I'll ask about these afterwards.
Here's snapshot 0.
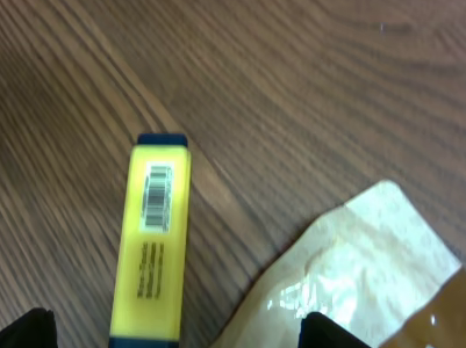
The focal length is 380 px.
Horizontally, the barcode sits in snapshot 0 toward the left.
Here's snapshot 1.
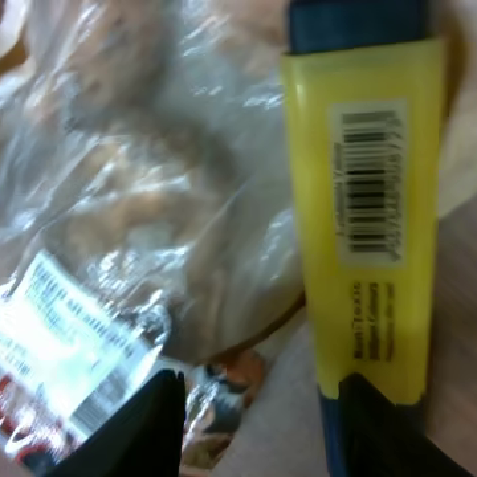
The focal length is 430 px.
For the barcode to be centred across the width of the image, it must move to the left.
